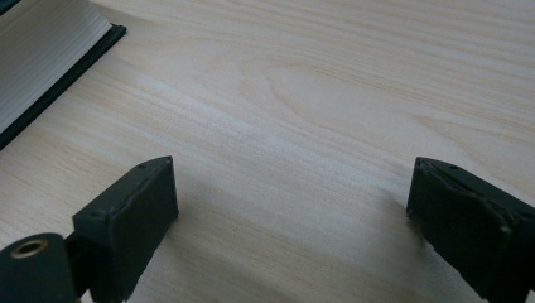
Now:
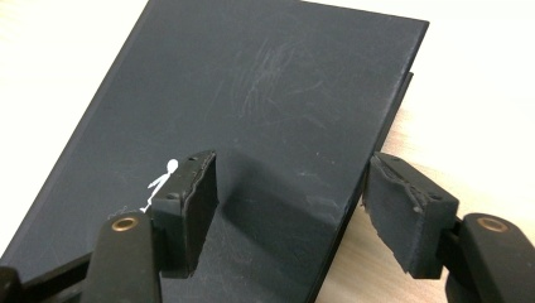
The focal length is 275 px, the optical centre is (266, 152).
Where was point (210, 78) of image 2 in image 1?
out of view
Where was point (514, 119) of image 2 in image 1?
out of view
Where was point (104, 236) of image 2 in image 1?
on the gripper
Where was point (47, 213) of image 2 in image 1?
out of view
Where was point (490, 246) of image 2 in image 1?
on the gripper
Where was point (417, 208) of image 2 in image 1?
on the gripper
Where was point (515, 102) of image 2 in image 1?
out of view
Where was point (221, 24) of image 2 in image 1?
out of view
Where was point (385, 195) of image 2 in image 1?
on the gripper
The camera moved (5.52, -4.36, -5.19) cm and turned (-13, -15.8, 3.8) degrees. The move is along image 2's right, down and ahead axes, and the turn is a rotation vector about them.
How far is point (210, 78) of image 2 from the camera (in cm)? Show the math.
Same point in image 1: out of view, so can't triangulate
Depth: about 11.9 cm
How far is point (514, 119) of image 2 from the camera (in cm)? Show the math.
Same point in image 1: out of view, so can't triangulate
Depth: about 12.4 cm
